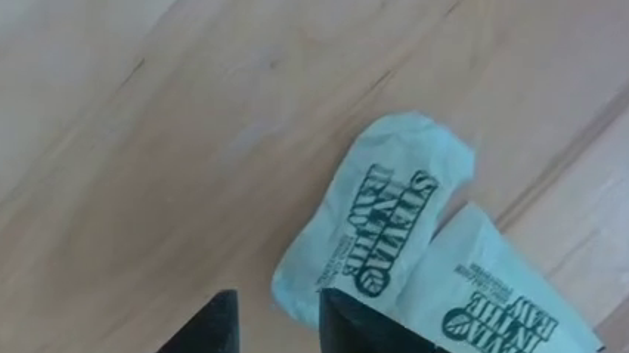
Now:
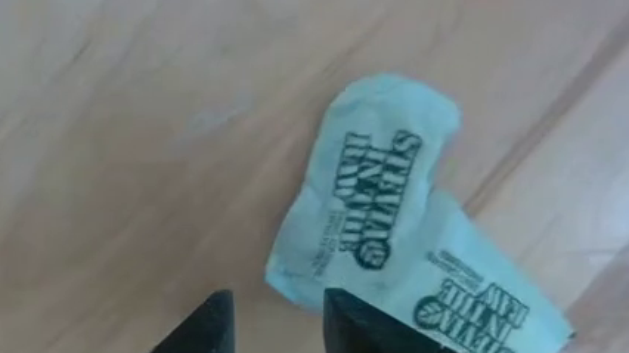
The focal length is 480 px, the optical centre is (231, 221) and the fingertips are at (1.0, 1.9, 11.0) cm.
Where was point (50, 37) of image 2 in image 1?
[111, 54]
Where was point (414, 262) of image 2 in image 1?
[443, 274]
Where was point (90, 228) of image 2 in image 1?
[137, 236]
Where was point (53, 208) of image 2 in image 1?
[105, 217]
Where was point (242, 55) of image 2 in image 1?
[284, 76]
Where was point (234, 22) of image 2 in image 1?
[278, 44]
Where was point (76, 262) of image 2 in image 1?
[123, 266]
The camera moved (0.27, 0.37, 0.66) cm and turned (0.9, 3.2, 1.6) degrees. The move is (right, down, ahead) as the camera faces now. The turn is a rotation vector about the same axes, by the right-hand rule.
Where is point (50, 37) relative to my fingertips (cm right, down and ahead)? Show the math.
Same point in image 1: (111, 54)
Lens distortion: small
Without the rotation = (111, 54) rotated by (-0.9, -3.2, -1.6) degrees = (78, 64)
Shift in x = 78 - 50 = 28 px
Pixels from centre = 78 - 231 = -153 px
Depth = (focal length * move right - pixels from centre * move ahead) / shift = (480 * 0.27 - (-153) * 0.66) / 28 = (129.6 - (-100.98)) / 28 = 230.58 / 28 = 8.2 cm
Right of the camera = (x - centre x) * depth / focal length = (50 - 231) * 8.2 / 480 = -3.1 cm
Down from the camera = (y - centre y) * depth / focal length = (37 - 221) * 8.2 / 480 = -3.1 cm
Offset = (right, down, depth) - fingertips = (-3.1, -3.1, 8.2) - (1.0, 1.9, 11.0) = (-4.1, -5.0, -2.8) cm
Between the fingers? no
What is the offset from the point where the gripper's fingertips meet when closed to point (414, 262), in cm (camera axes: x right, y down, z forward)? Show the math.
Same point in image 1: (443, 274)
Lens distortion: small
Without the rotation = (443, 274) rotated by (-0.9, -3.2, -1.6) degrees = (413, 275)
Shift in y = 275 - 262 = 13 px
Pixels from centre = 275 - 221 = 54 px
Depth = (focal length * move down - pixels from centre * move ahead) / shift = (480 * 0.37 - 54 * 0.66) / 13 = (177.6 - 35.64) / 13 = 141.96 / 13 = 10.9 cm
Right of the camera = (x - centre x) * depth / focal length = (414 - 231) * 10.9 / 480 = 4.2 cm
Down from the camera = (y - centre y) * depth / focal length = (262 - 221) * 10.9 / 480 = 0.9 cm
Offset = (right, down, depth) - fingertips = (4.2, 0.9, 10.9) - (1.0, 1.9, 11.0) = (3.2, -1.0, -0.1) cm
Between the fingers? maybe
